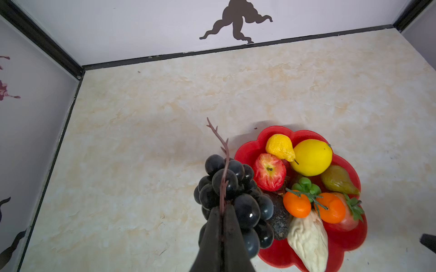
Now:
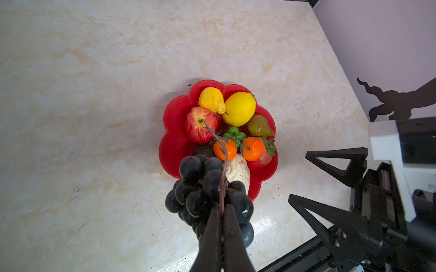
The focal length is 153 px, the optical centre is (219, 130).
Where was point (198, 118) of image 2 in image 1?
[267, 165]
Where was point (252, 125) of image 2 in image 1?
[328, 177]
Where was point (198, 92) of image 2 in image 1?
[266, 138]
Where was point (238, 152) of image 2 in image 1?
[312, 209]
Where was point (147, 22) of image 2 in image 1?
[222, 75]
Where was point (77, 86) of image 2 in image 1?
[170, 131]
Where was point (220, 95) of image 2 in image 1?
[289, 142]
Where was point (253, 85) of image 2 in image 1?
[325, 127]
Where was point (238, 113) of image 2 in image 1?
[310, 163]
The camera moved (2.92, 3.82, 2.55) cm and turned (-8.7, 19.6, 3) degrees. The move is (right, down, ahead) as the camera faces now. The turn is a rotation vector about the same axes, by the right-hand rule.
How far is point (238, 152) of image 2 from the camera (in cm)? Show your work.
In image 1: (312, 209)
Lens distortion: small, but non-square pixels can throw off triangulation
Estimated depth ≈ 31.2 cm
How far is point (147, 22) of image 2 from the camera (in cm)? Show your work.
In image 1: (222, 75)
Lens distortion: small, but non-square pixels can throw off triangulation
Estimated depth ≈ 40.2 cm
